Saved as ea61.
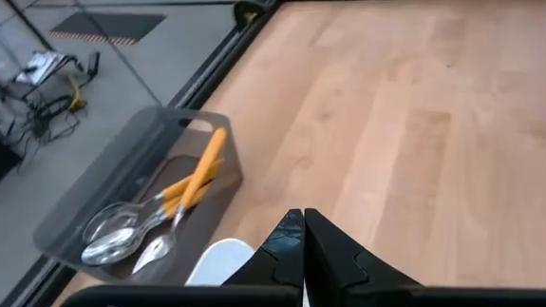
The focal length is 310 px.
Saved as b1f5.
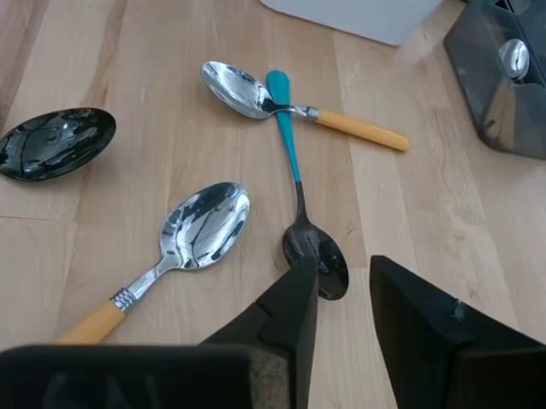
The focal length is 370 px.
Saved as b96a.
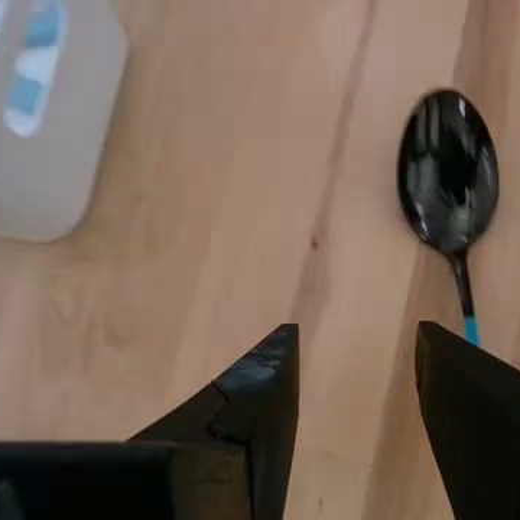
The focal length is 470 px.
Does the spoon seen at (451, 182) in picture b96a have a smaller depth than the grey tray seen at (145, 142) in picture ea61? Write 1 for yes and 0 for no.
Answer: 1
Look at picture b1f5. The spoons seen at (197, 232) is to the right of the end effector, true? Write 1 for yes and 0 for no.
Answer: 0
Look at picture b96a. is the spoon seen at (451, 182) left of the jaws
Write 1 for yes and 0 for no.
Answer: 0
